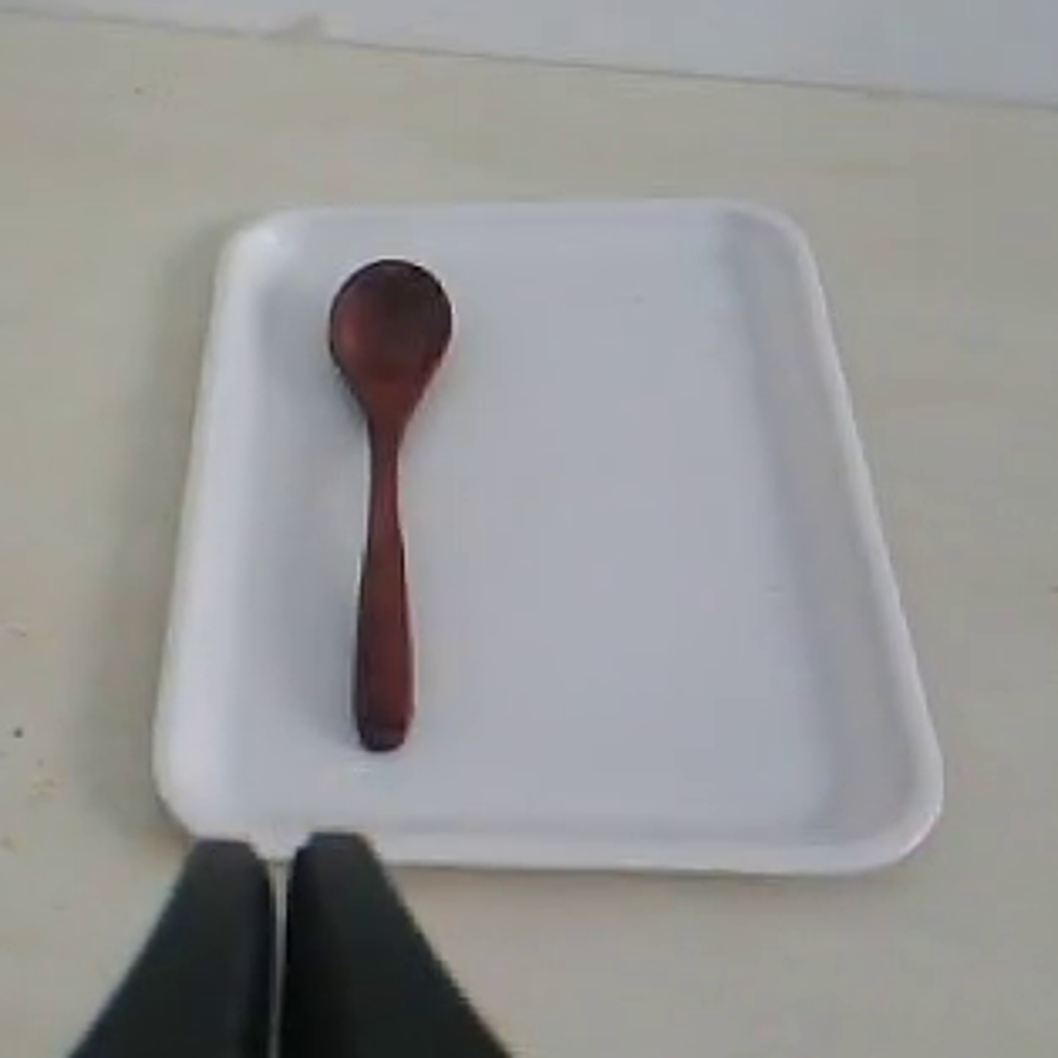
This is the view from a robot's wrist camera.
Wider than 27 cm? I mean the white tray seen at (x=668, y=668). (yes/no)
no

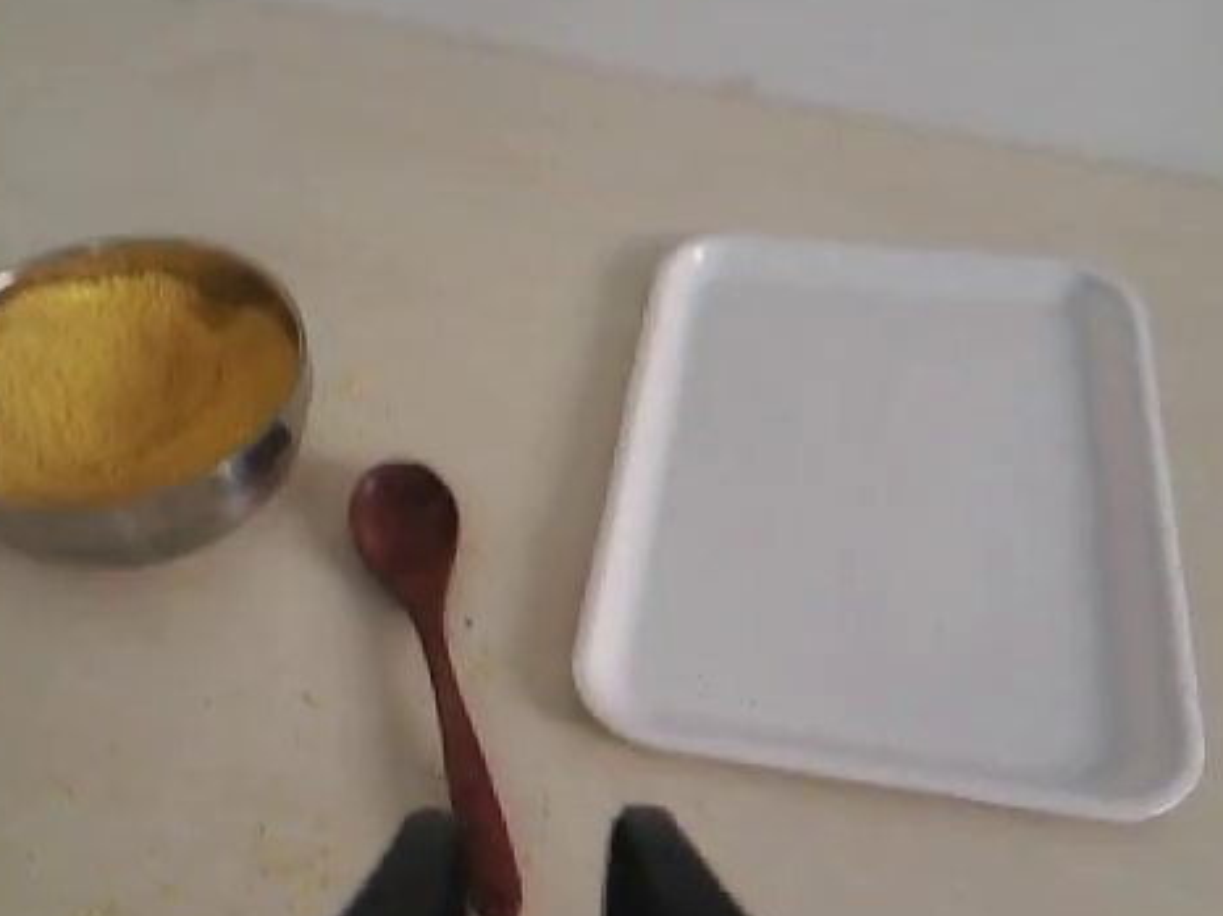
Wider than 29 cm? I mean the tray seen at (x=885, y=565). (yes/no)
no

